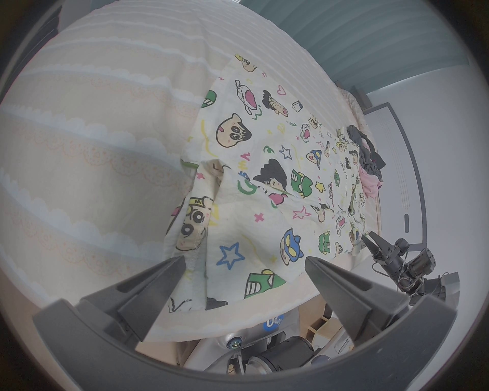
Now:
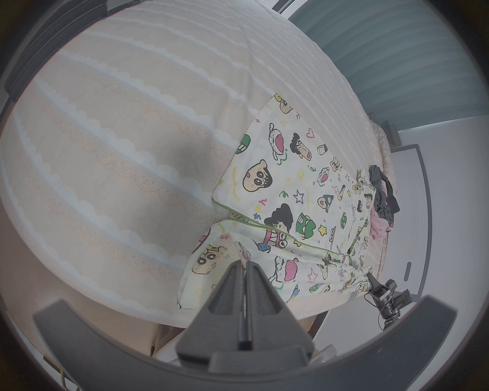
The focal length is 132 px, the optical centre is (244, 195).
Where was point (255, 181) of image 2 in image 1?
[231, 136]
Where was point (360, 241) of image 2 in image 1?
[357, 199]
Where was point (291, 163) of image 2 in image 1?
[268, 118]
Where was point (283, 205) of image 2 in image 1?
[270, 160]
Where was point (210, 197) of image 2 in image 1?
[178, 159]
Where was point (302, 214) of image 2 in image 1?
[294, 170]
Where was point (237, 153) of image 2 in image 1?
[204, 107]
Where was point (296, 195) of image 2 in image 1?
[282, 150]
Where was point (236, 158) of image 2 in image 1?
[203, 112]
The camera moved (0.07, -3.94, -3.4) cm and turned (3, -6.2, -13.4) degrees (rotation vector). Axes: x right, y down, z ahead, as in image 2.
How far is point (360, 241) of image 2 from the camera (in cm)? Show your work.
In image 1: (357, 199)
Lens distortion: too large to triangulate
Depth ≈ 36.8 cm
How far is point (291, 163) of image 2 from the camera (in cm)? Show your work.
In image 1: (268, 118)
Lens distortion: too large to triangulate
Depth ≈ 21.6 cm
